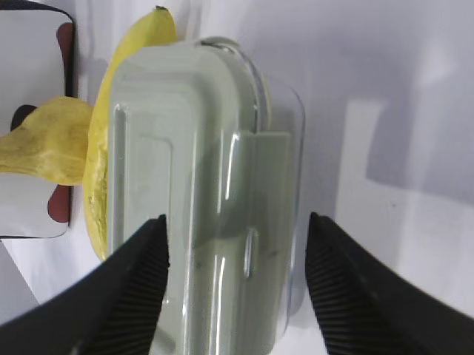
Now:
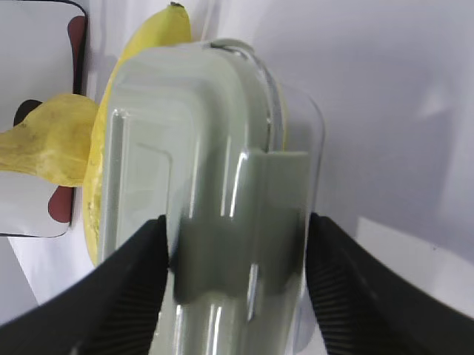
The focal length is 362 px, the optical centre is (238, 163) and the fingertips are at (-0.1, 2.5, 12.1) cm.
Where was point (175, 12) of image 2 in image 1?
[160, 14]
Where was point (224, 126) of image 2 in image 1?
[218, 112]
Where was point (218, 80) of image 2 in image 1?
[210, 74]
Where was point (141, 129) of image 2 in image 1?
[142, 121]
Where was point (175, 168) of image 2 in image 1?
[175, 153]
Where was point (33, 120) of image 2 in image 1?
[32, 123]
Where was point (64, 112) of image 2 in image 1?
[60, 114]
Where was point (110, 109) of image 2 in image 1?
[112, 104]
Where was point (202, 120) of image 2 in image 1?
[198, 108]
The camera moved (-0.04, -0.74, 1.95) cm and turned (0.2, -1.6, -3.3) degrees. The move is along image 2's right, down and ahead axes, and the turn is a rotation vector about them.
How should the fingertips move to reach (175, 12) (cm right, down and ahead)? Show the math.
In image 1: (160, 14)
Lens distortion: small
Without the rotation = (160, 14) rotated by (-0.2, 1.6, 3.3) degrees = (179, 12)
Shift in x = 179 − 175 = 4 px, too small to triangulate
Depth ≈ 19.8 cm
Right of the camera = (x − centre x) × depth ÷ focal length = (175 − 238) × 19.8 ÷ 362 = -3.4 cm
Down from the camera = (y − centre y) × depth ÷ focal length = (12 − 163) × 19.8 ÷ 362 = -8.3 cm
From the fingertips = (right, down, depth) − fingertips = (-3.4, -8.3, 19.8) − (-0.1, 2.5, 12.1) = (-3.3, -10.8, 7.7) cm
Between the fingers? no
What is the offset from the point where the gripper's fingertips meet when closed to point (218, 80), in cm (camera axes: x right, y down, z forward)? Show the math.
In image 1: (210, 74)
Lens distortion: small
Without the rotation = (210, 74) rotated by (-0.2, 1.6, 3.3) degrees = (225, 74)
Shift in x = 225 − 218 = 7 px, too small to triangulate
Depth ≈ 10.8 cm
Right of the camera = (x − centre x) × depth ÷ focal length = (218 − 238) × 10.8 ÷ 362 = -0.6 cm
Down from the camera = (y − centre y) × depth ÷ focal length = (80 − 163) × 10.8 ÷ 362 = -2.5 cm
From the fingertips = (right, down, depth) − fingertips = (-0.6, -2.5, 10.8) − (-0.1, 2.5, 12.1) = (-0.5, -5.0, -1.3) cm
Between the fingers? no
